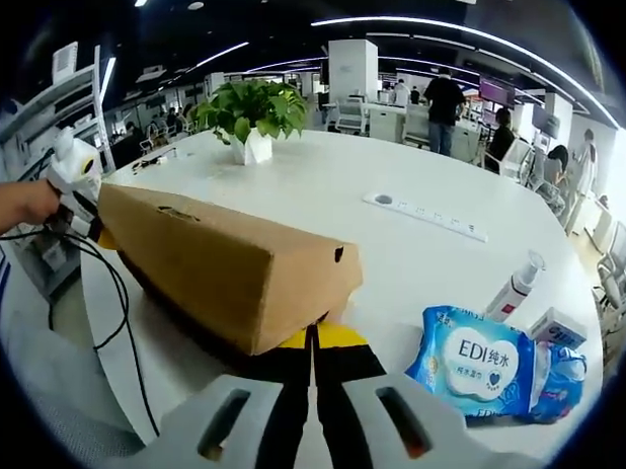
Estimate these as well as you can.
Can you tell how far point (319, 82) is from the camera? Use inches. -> 191.1 in.
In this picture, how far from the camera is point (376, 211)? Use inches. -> 16.6 in.
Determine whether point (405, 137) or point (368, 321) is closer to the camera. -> Point (368, 321).
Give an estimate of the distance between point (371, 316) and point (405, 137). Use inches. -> 122.5 in.
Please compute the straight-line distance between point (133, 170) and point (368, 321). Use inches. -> 52.8 in.
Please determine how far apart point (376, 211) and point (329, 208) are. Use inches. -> 3.8 in.
